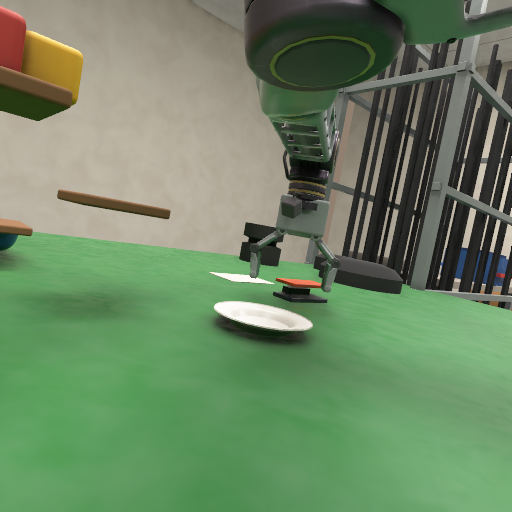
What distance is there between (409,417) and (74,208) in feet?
17.587

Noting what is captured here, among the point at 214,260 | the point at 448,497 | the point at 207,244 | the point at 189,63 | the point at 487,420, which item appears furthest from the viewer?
the point at 207,244

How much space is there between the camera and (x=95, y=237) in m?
5.230

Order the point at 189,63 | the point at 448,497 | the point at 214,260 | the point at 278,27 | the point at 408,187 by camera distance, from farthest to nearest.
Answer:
the point at 189,63 > the point at 408,187 > the point at 214,260 > the point at 278,27 > the point at 448,497

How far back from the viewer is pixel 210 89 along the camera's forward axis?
594.1cm

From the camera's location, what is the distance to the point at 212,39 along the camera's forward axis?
581.9 centimetres

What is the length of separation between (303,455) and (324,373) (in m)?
0.142

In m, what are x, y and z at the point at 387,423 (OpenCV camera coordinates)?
(0.092, 0.117, 0.271)

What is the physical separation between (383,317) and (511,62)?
6498 millimetres

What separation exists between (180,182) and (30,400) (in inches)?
231.75

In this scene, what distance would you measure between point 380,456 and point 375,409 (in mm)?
67

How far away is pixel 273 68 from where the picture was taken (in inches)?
10.40

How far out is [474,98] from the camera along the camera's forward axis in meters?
2.066

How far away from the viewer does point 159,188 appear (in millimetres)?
5691

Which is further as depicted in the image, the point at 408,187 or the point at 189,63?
the point at 189,63

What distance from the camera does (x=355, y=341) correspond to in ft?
1.598

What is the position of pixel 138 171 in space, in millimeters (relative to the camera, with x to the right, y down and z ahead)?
(-1648, -1185, 5449)

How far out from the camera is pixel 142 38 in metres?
5.173

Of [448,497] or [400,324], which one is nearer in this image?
[448,497]

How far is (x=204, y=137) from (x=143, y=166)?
111.3cm

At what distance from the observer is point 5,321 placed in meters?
0.332

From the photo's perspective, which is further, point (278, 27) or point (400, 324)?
point (400, 324)

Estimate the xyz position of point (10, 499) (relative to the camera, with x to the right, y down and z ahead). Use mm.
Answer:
(-93, 92, 146)
